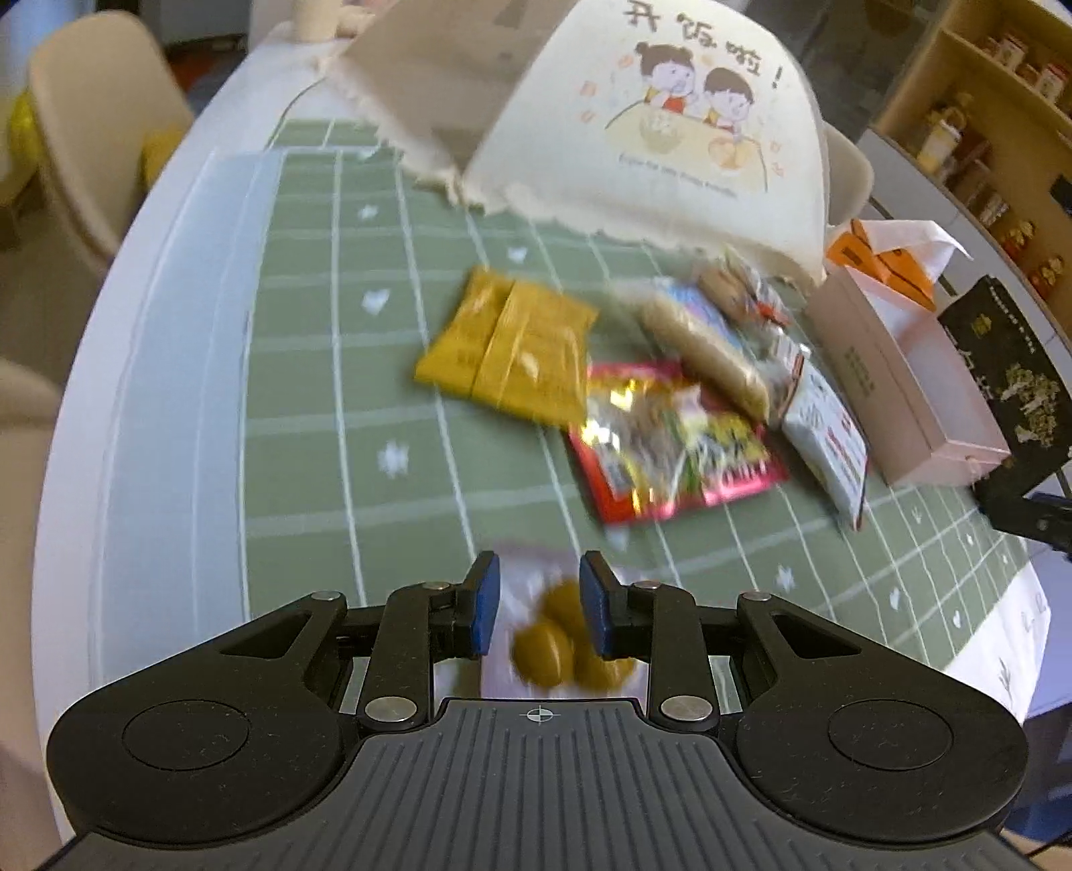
**Question:** How much is the width of the yellow snack packet at (534, 370)?
1. 5.1 centimeters 2. 2.3 centimeters
**Answer:** 1. 5.1 centimeters

**Question:** Say which is more distant from the camera: the pink box at (928, 425) or the yellow snack packet at (534, 370).
1. the yellow snack packet 2. the pink box
**Answer:** 2. the pink box

